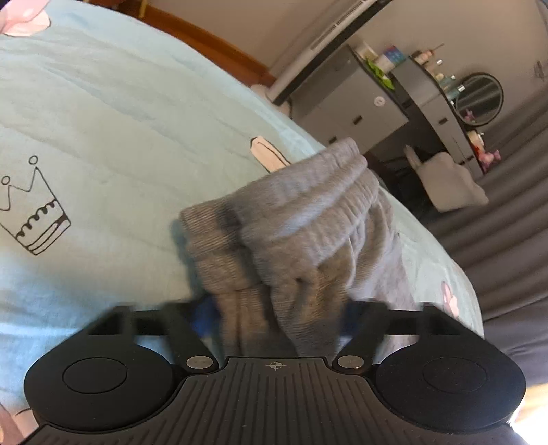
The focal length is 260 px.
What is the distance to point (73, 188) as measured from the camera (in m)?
0.103

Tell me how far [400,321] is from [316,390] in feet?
0.163

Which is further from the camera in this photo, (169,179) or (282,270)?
(169,179)

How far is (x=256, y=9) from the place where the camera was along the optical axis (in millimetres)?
1063

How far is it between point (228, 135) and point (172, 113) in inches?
1.99

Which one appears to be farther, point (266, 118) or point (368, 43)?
point (368, 43)

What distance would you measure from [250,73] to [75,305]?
1.619 meters

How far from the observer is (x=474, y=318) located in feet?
1.743

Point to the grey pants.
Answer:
(298, 240)

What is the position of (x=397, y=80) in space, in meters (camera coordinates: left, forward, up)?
(-0.661, 1.125, 0.808)

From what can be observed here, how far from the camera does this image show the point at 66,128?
10.9 centimetres

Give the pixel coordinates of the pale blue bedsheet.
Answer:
[103,137]

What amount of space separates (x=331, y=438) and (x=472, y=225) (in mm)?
1829

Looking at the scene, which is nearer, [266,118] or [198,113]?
[198,113]

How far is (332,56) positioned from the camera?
43.79 inches

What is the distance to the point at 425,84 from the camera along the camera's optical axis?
0.987 meters

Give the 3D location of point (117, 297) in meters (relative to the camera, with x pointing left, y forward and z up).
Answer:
(0.075, 0.101, -0.033)

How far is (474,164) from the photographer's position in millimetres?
1278

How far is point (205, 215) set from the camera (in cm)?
12.3
